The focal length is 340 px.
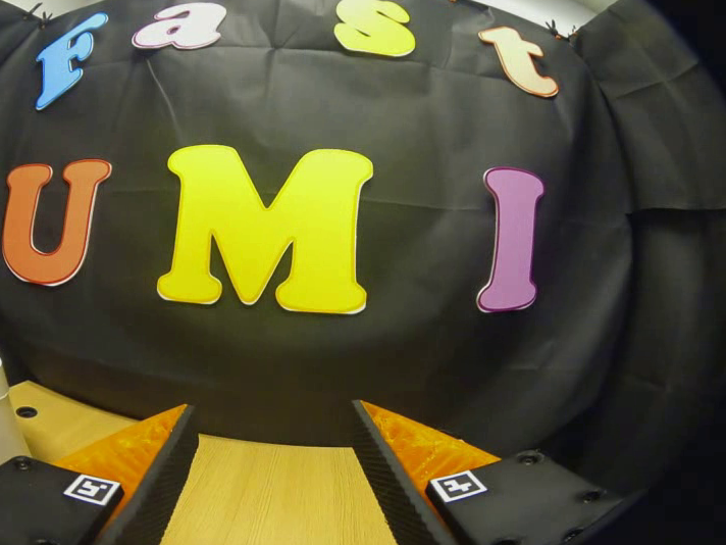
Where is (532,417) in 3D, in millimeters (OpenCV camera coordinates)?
(466, 411, 684)

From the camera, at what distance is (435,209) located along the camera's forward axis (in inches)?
21.60

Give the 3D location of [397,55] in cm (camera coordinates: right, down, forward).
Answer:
(11.3, -52.4, 56.7)

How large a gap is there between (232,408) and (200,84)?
2.410ft

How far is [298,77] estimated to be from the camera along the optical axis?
1.702 feet

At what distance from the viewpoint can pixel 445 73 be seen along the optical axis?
1.927 feet

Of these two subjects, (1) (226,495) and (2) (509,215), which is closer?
(1) (226,495)

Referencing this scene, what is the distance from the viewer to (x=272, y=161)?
0.502 meters

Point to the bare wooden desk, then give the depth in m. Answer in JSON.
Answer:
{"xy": [274, 506], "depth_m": 0.403}

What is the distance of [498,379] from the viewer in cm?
63.2

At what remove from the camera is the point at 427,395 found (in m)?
0.607

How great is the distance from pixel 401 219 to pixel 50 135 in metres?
0.782

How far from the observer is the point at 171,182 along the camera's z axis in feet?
1.559

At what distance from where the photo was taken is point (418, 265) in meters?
0.547

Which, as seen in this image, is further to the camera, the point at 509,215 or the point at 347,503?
the point at 509,215

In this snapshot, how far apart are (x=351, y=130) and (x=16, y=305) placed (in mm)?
828

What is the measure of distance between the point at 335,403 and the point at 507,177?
58.7 cm
